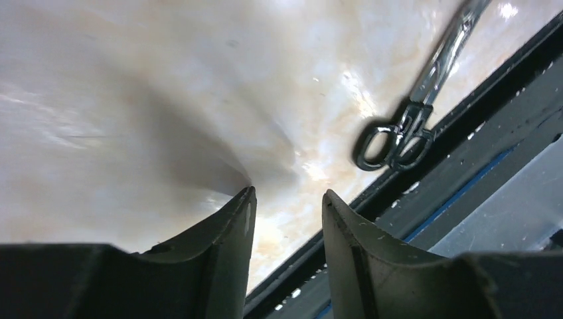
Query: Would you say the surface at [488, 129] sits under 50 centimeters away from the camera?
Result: yes
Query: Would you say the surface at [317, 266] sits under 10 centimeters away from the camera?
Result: no
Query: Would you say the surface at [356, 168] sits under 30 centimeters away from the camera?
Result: yes
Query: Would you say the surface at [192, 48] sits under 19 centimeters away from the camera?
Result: yes
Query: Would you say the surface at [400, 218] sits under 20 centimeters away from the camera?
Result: no
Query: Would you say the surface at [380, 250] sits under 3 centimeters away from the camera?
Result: no
